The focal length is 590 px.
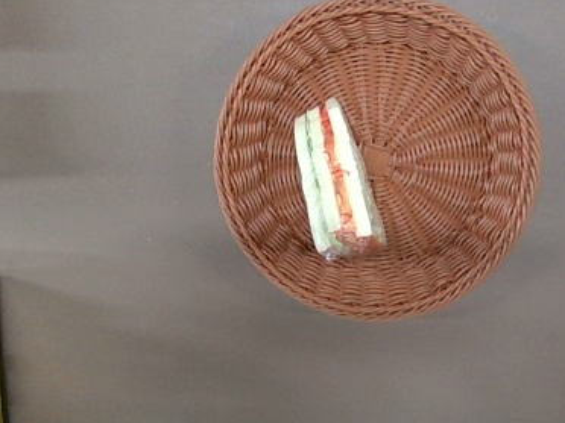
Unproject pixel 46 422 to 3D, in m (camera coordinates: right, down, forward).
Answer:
(-0.269, 0.243, 0.690)

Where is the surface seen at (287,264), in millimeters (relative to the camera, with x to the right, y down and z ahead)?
(6, 53, 576)

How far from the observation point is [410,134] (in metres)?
0.56

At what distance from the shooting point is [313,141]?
526 mm

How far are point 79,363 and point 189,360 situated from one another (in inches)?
4.90

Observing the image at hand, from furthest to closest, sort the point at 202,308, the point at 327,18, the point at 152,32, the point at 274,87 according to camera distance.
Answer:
the point at 202,308, the point at 152,32, the point at 274,87, the point at 327,18

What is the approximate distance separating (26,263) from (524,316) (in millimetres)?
532

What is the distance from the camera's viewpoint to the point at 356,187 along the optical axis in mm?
486

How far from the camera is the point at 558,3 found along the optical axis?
0.53 m

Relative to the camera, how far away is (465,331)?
0.60 meters

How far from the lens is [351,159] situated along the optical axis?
0.50 m

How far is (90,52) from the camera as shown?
61.0 cm

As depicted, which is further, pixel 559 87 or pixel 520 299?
pixel 520 299

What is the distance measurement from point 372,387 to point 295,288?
0.16 metres

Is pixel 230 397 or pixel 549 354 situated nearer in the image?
pixel 549 354

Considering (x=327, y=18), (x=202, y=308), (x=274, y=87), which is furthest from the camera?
(x=202, y=308)

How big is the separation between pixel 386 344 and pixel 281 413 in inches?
5.60

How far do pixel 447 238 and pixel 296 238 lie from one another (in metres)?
0.15

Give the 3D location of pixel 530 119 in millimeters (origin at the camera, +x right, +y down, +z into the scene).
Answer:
(216, -81, 498)

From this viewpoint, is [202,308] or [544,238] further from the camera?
[202,308]

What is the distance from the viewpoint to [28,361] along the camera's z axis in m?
0.68

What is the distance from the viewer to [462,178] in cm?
55.7

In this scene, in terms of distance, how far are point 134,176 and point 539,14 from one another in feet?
1.40
